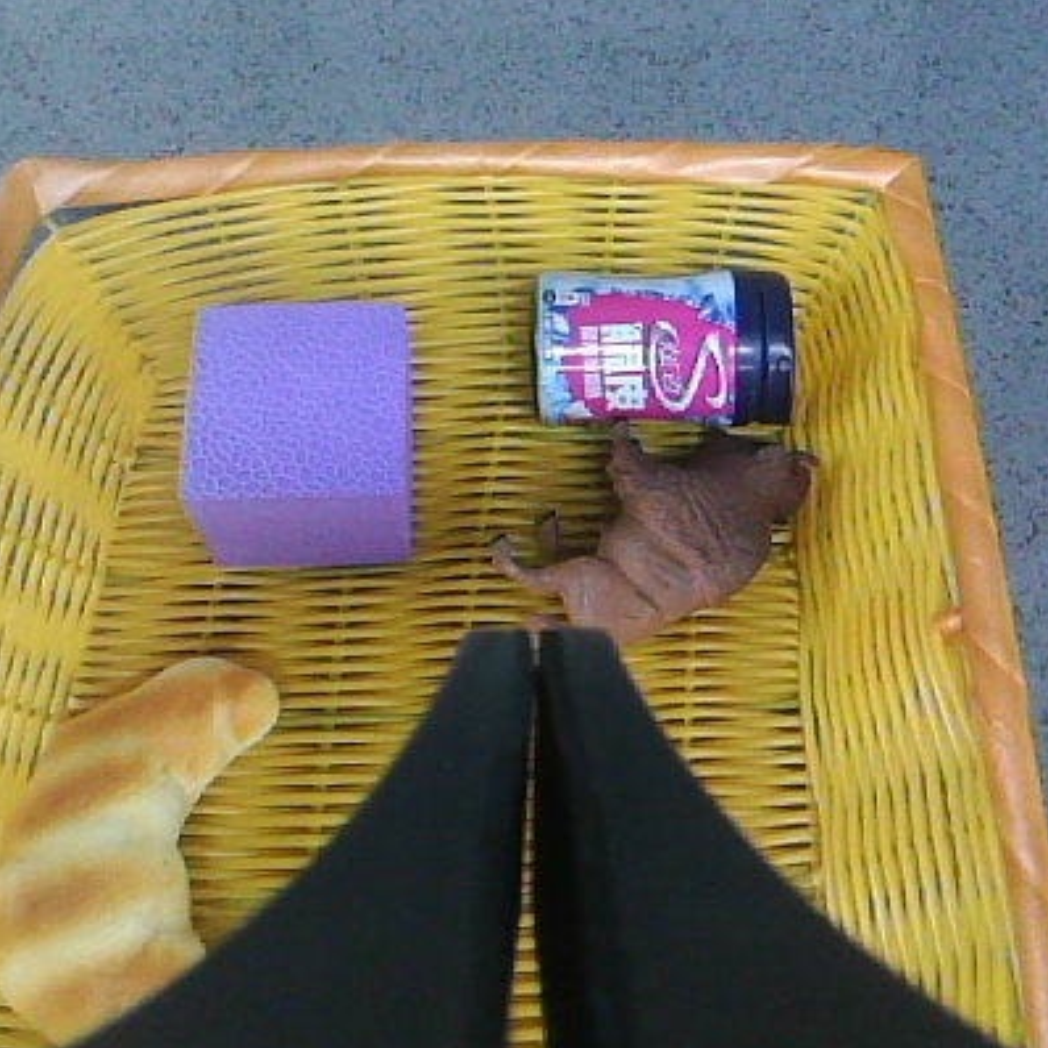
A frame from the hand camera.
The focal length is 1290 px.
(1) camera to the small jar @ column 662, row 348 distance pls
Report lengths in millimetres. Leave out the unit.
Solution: 387
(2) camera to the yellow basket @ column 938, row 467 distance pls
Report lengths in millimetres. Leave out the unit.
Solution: 349
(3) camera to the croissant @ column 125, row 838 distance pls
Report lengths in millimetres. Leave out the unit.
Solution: 326
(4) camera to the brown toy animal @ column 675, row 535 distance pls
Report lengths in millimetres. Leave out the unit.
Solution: 371
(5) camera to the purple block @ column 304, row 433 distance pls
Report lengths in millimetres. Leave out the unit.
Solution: 356
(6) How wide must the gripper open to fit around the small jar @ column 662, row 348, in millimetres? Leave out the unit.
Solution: 43
